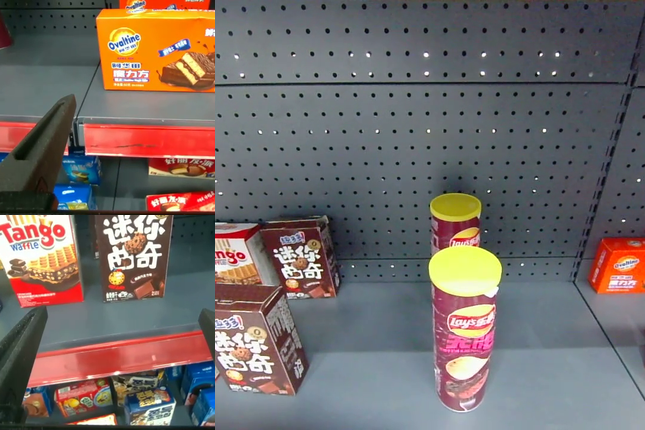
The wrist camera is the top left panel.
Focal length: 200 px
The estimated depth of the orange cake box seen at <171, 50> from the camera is 23.5 cm.
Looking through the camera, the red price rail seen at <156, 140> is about 23.8 cm away.
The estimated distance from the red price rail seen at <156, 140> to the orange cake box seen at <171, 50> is 11.4 cm.
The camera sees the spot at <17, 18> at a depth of 50.1 cm.
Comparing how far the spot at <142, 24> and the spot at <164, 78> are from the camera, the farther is the spot at <164, 78>.
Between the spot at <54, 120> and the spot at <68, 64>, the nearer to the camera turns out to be the spot at <54, 120>.
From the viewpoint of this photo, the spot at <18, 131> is 27.0 cm away.
